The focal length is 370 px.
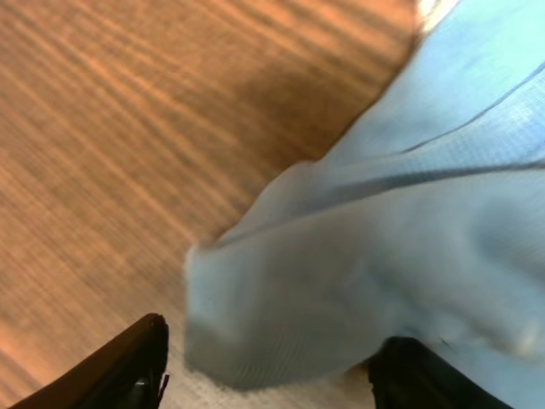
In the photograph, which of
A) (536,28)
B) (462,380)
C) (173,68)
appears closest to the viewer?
(462,380)

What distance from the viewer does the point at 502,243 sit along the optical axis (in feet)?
0.29

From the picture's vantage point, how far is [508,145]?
0.09 metres

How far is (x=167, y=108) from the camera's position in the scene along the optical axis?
11.0cm

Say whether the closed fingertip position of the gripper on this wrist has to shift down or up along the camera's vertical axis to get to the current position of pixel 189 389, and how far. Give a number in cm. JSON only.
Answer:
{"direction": "down", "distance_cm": 2.3}

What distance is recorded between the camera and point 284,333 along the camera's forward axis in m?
0.10

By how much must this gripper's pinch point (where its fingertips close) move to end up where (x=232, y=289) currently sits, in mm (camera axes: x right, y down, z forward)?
(-11, -9, 12)

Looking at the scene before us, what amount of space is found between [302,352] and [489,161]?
7.0 centimetres

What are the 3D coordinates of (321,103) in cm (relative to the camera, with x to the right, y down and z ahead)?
(1.3, -2.7, 9.8)

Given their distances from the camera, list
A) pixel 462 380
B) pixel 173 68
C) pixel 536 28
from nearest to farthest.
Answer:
pixel 462 380 → pixel 536 28 → pixel 173 68

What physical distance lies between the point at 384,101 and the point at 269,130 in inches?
1.22

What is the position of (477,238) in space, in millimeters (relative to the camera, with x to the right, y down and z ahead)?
(50, 8, 90)

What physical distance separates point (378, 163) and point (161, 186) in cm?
6.3

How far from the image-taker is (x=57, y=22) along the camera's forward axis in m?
0.12

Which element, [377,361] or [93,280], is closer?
[377,361]

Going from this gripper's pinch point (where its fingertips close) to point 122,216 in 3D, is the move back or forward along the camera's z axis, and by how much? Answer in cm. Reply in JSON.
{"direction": "forward", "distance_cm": 2.0}

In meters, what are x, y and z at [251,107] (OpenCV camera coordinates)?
(-0.006, -0.027, 0.103)

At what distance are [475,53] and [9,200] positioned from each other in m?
0.15

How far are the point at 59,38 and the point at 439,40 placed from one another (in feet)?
0.37

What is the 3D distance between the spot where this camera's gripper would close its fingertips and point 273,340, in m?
0.01

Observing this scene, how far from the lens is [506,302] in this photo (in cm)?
8.9

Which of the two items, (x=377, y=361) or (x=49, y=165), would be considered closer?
(x=377, y=361)

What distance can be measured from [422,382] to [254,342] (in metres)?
0.05

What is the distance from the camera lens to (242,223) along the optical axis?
105 millimetres

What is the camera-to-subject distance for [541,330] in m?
0.09

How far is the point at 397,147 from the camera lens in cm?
9.3
